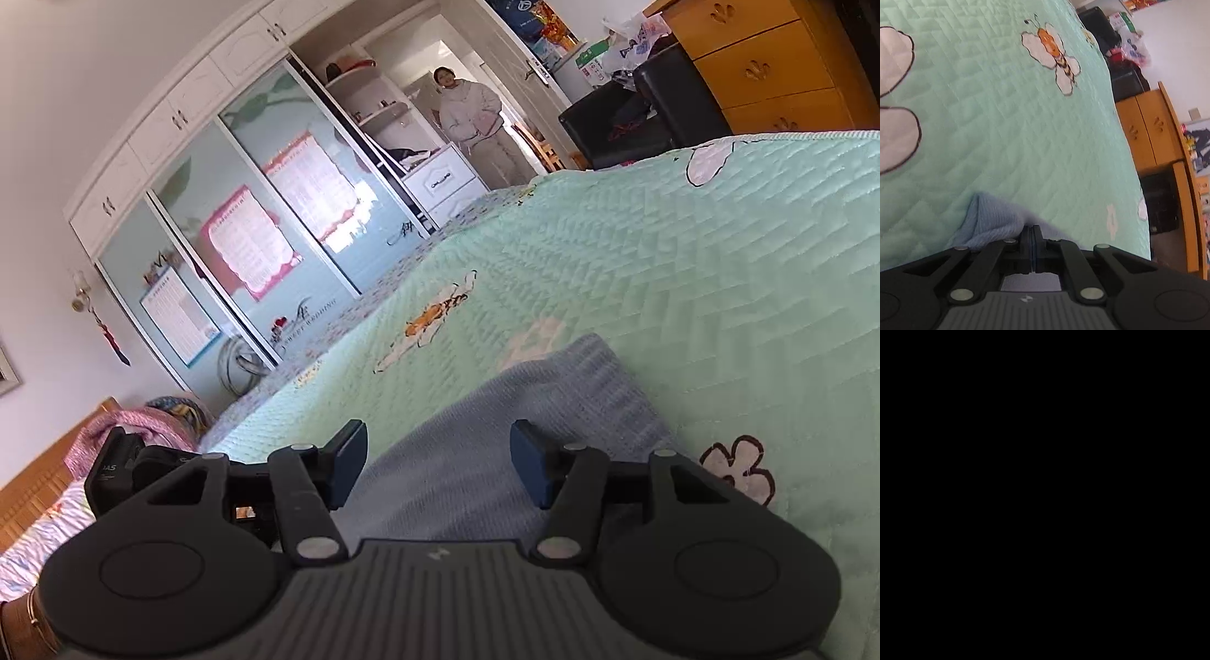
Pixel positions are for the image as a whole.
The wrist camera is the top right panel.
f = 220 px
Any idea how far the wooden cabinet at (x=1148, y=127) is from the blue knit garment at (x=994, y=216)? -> ~117 centimetres
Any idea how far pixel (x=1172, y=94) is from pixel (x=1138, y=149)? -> ~79 centimetres
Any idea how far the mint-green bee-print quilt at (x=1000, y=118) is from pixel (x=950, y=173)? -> ~7 centimetres
